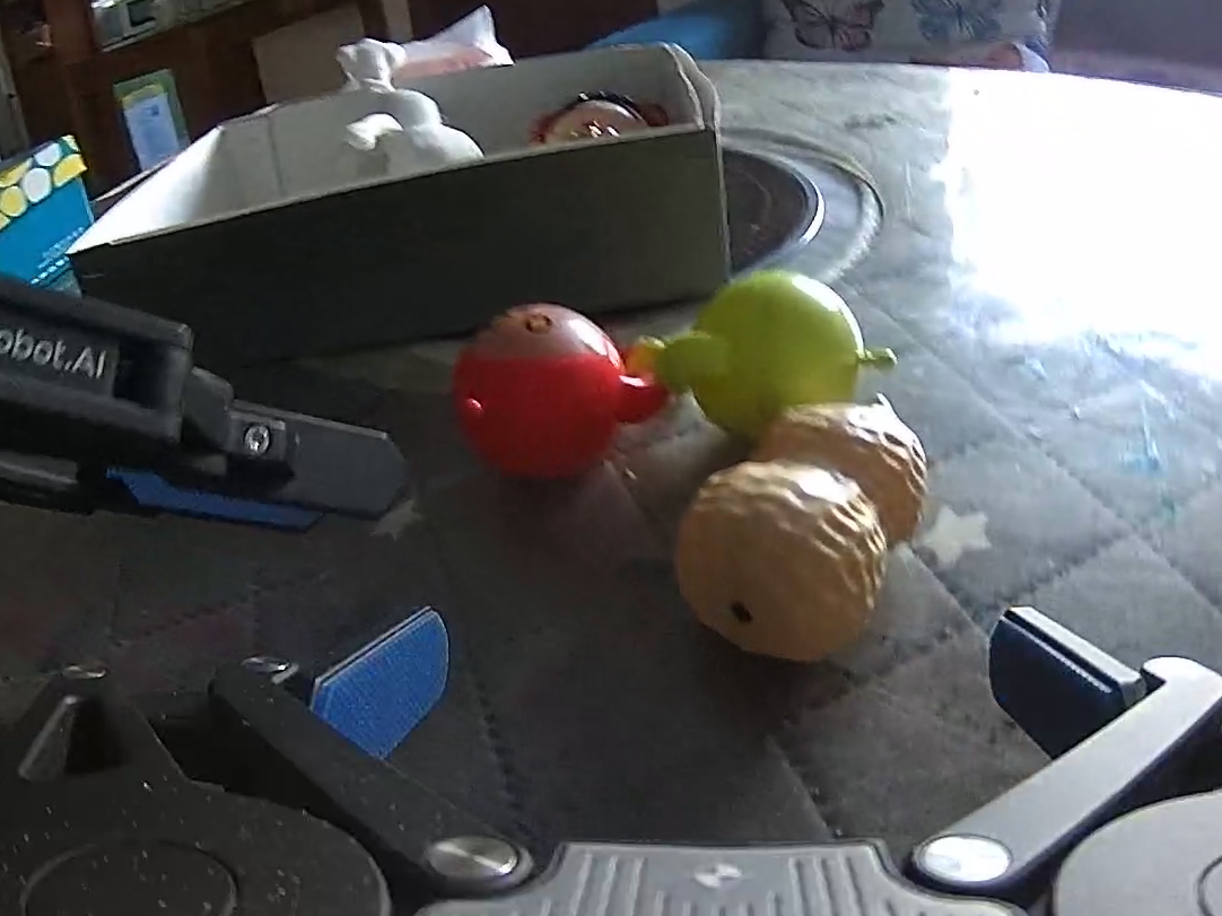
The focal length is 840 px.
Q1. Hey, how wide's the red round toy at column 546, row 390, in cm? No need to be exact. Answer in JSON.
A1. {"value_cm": 5}

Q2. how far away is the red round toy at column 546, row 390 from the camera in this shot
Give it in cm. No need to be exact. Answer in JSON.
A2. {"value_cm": 21}

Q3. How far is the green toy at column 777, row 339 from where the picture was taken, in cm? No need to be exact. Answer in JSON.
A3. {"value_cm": 22}

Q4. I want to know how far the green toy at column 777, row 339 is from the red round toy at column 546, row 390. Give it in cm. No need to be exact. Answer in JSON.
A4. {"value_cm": 6}

